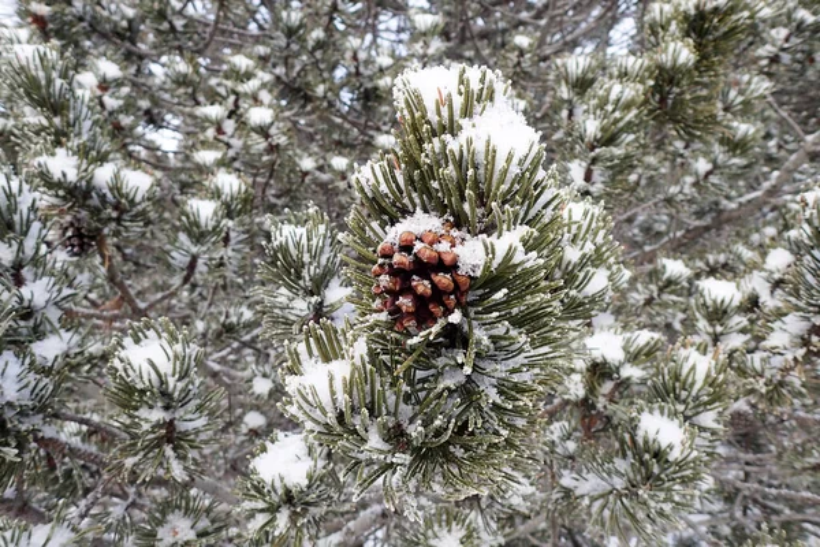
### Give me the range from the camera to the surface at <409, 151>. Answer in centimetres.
~25.7 cm

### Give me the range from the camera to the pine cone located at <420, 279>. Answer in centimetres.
~24.9 cm

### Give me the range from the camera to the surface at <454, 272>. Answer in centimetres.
~25.1 cm

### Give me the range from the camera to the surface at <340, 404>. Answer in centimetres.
~27.0 cm

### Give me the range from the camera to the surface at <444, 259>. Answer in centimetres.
~24.6 cm

